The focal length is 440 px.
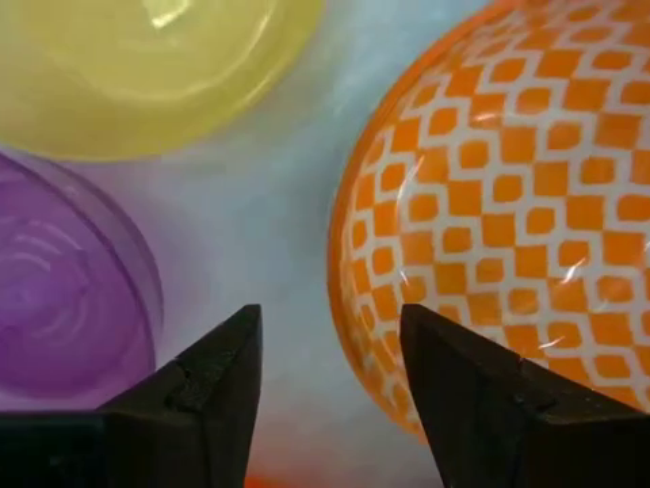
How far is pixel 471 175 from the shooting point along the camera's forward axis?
14.8cm

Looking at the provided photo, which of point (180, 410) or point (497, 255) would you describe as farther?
point (497, 255)

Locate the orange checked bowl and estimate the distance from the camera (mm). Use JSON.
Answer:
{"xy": [546, 204], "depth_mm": 150}

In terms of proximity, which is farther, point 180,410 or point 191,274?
point 191,274

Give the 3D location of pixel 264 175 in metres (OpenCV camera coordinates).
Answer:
(-0.022, -0.024, 0.156)

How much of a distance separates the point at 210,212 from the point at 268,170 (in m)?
0.026

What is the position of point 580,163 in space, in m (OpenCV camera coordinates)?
(0.081, -0.026, 0.146)

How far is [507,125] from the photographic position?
0.469ft

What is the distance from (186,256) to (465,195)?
101 millimetres

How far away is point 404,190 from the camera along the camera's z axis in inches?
5.87

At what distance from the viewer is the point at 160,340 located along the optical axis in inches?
6.66

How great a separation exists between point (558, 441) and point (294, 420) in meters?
0.141

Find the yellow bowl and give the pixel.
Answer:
(100, 56)

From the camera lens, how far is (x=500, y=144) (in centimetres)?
14.5

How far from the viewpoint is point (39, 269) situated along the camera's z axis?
0.537 ft

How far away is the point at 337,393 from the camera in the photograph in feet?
0.588

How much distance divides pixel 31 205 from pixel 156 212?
0.049 meters

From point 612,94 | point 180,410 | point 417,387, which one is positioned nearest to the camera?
point 180,410

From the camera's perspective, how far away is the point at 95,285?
0.544ft
